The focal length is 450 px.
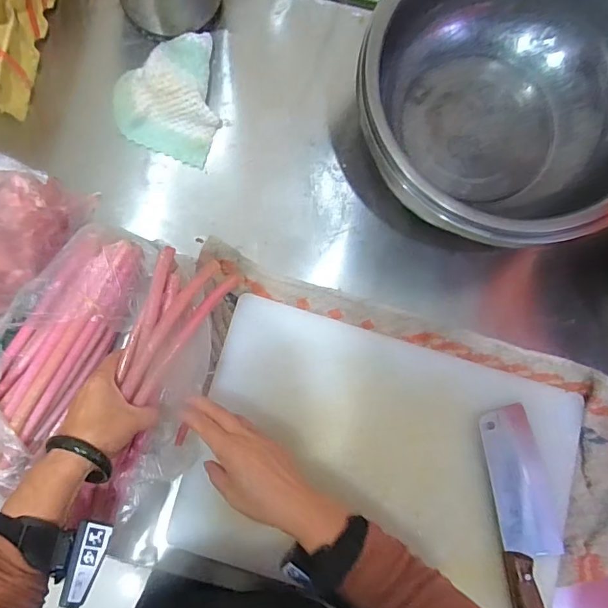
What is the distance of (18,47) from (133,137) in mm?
177

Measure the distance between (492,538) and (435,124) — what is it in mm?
531

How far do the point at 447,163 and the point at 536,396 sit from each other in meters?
0.325

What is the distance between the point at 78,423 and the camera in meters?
0.384

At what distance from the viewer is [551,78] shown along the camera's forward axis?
65.2 cm

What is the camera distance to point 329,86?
684 mm

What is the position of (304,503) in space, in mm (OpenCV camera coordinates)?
(-2, 180, 382)

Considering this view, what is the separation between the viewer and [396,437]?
0.563m

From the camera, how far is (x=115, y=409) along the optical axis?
1.348 feet

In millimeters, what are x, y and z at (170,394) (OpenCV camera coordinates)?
(-147, 100, 459)

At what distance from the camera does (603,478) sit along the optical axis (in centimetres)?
60.1

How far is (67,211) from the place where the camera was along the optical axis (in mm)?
516

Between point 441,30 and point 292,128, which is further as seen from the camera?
point 292,128

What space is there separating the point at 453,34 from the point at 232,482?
22.40 inches

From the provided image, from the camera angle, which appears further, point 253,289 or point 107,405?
point 253,289

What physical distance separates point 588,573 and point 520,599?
10.6 cm

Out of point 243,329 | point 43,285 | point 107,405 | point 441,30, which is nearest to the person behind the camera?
point 107,405

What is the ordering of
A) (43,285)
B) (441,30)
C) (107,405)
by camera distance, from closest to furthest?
(107,405), (43,285), (441,30)

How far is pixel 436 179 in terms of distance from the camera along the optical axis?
2.133 feet

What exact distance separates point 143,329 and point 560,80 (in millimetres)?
591

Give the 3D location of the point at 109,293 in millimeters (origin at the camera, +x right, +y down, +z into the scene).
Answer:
(-222, -9, 480)

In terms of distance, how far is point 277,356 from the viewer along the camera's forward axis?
21.56 inches
